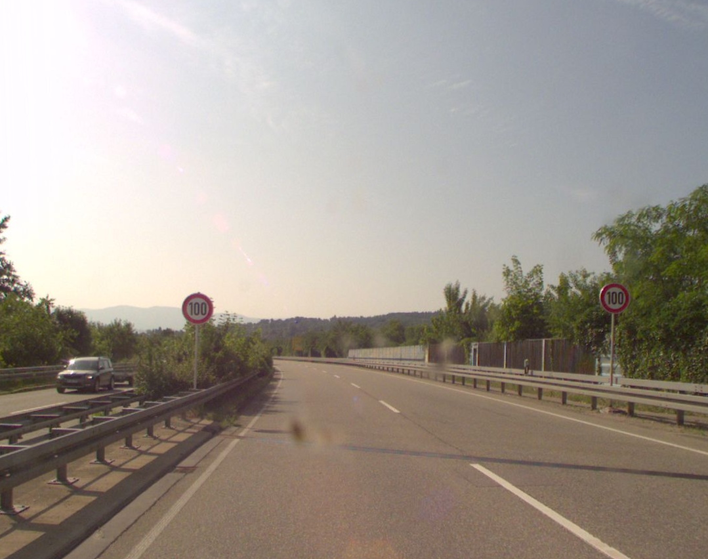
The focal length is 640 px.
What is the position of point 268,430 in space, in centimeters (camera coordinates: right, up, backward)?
(-184, -318, -1323)

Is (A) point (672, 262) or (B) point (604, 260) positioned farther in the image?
(B) point (604, 260)

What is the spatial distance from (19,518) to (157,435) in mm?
5903

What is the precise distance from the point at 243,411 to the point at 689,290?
40.8 feet

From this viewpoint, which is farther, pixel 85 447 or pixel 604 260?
pixel 604 260

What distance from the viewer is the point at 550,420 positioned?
14542 millimetres

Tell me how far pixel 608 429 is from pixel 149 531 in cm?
1021

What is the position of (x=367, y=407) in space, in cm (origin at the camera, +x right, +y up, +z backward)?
(34, -374, -1834)

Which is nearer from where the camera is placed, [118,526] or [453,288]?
[118,526]

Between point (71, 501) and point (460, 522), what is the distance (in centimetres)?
386

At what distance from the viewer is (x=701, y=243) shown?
736 inches

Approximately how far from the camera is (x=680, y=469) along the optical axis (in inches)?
332

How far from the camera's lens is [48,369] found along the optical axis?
3279 centimetres

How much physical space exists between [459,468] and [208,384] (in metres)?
9.06

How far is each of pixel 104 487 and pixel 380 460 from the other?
13.3 ft

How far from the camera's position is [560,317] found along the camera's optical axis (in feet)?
86.8

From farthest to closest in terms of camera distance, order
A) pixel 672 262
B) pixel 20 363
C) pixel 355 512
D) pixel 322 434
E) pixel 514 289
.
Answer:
pixel 20 363, pixel 514 289, pixel 672 262, pixel 322 434, pixel 355 512

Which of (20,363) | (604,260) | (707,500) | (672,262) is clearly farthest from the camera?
(20,363)

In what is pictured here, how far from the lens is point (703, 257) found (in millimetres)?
16959

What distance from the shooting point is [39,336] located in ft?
124

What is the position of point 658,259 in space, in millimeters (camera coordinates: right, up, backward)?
(8601, 472, -18931)

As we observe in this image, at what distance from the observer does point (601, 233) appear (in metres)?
21.0

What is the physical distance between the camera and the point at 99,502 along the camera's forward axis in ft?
20.1
